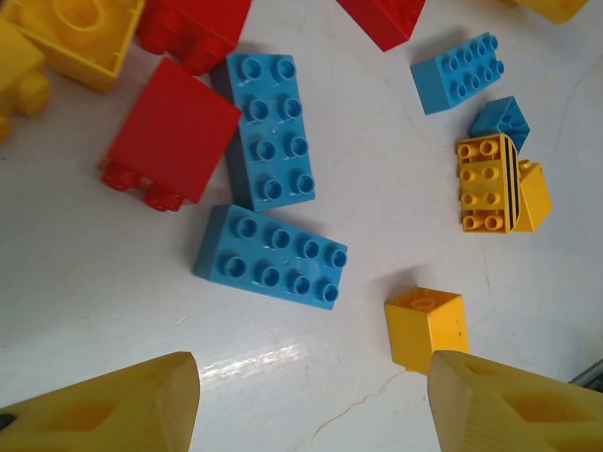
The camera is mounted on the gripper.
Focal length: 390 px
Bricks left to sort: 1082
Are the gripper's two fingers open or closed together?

The gripper's two fingers are open, with a wide gap between them.

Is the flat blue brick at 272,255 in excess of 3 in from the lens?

Yes.

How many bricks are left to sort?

There are 1082 bricks left to sort.

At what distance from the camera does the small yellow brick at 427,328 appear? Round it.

Depth: 8 in.

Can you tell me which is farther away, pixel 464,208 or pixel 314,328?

Looks like pixel 464,208.

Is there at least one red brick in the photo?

Yes, there is at least one red brick in the photo.

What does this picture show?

It shows red, blue and yellow toy building bricks scattered on a pale surface, with two yellow gripper fingers at the bottom edge.

